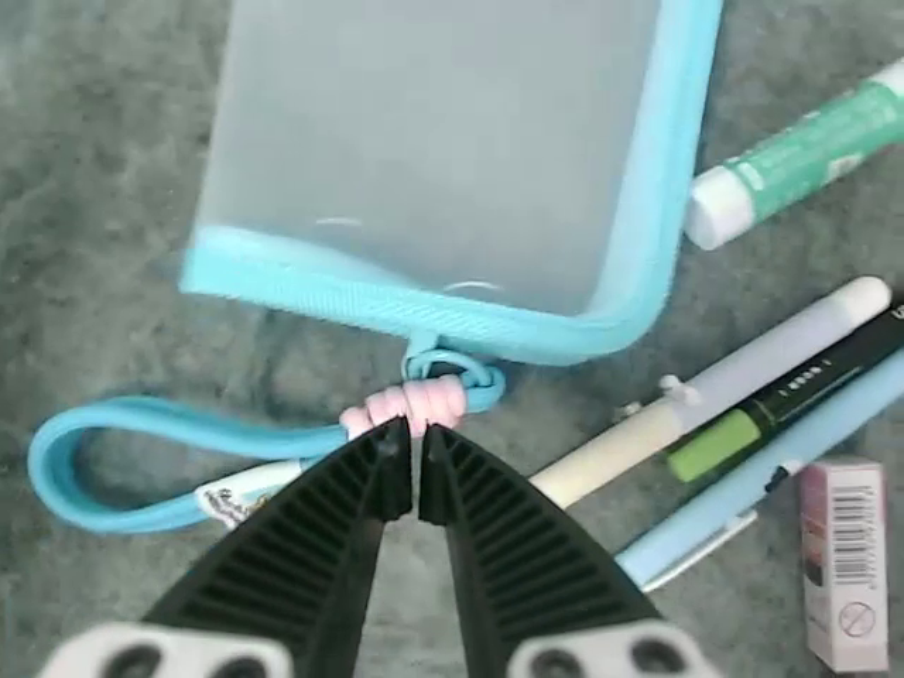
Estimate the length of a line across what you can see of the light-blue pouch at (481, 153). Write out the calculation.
Actual size ≈ 13.2 cm
Edges: (218, 102), (685, 193)
Size in the image = √((685 - 218)² + (193 - 102)²) = 476 px
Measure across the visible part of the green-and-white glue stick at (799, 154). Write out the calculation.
Actual size ≈ 1.9 cm
Edges: (784, 129), (819, 188)
Size in the image = √((819 - 784)² + (188 - 129)²) = 69 px
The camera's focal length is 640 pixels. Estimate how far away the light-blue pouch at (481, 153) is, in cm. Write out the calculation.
Distance from the camera = focal length × actual size / size in the image = 640 × 13.2 / 476 = 17.7 cm
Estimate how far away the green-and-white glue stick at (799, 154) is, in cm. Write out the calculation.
Distance from the camera = focal length × actual size / size in the image = 640 × 1.9 / 69 = 17.6 cm
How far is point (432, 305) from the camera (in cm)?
15.6
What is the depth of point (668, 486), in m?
0.19
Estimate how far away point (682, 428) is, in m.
0.18
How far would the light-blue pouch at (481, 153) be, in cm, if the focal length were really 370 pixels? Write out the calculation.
Distance from the camera = focal length × actual size / size in the image = 370 × 13.2 / 476 = 10.3 cm
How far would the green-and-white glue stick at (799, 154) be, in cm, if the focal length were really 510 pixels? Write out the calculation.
Distance from the camera = focal length × actual size / size in the image = 510 × 1.9 / 69 = 14.0 cm
